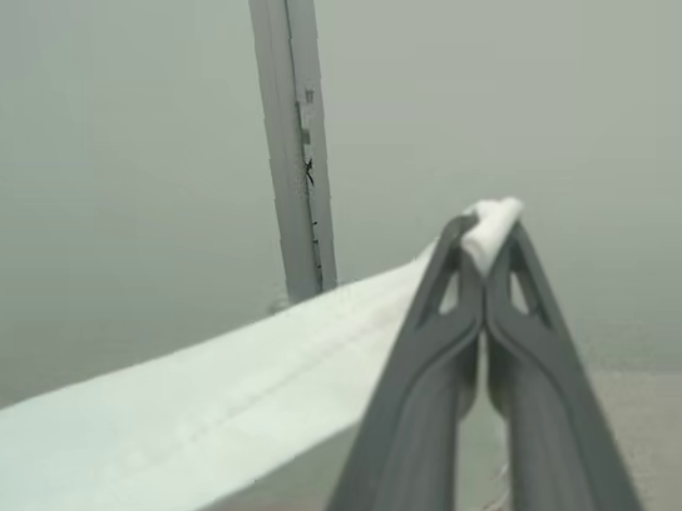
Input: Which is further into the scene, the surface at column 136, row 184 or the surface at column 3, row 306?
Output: surface at column 3, row 306
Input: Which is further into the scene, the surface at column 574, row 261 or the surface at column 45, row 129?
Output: surface at column 45, row 129
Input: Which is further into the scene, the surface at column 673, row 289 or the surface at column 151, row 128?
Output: surface at column 151, row 128
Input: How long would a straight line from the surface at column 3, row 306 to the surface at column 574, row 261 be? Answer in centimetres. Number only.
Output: 74.8
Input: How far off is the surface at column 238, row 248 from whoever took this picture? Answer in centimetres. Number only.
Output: 78.4
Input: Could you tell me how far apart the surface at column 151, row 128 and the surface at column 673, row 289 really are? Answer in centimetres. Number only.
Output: 62.0
